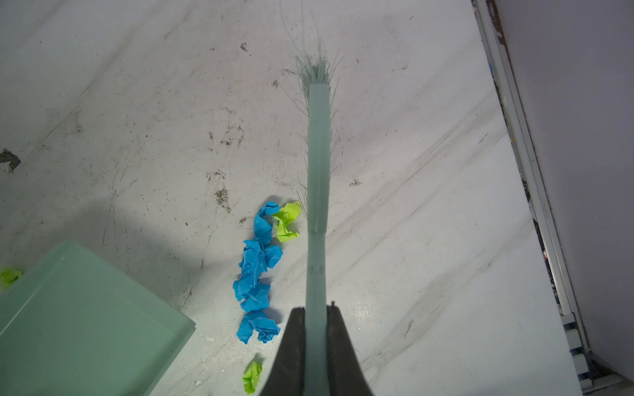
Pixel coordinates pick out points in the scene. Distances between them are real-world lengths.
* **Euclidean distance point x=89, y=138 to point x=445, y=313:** 0.458 m
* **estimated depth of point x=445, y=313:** 0.258 m
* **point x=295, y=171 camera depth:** 0.262 m
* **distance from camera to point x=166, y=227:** 0.258 m
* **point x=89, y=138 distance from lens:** 0.261 m
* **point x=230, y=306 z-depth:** 0.256 m
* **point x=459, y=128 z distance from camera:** 0.266 m
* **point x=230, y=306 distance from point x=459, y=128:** 0.333 m
